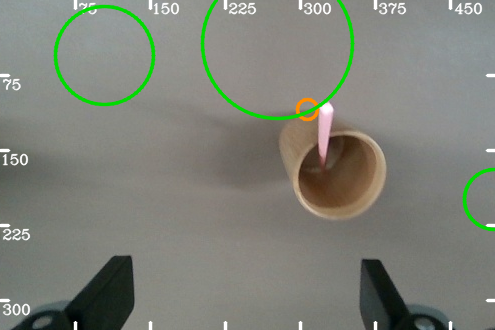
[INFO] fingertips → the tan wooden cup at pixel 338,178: 262 millimetres
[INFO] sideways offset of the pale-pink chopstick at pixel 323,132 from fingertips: Right: 48 millimetres
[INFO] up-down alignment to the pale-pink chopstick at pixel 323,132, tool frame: Up: 40 millimetres
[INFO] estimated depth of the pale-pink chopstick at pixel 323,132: 290 millimetres
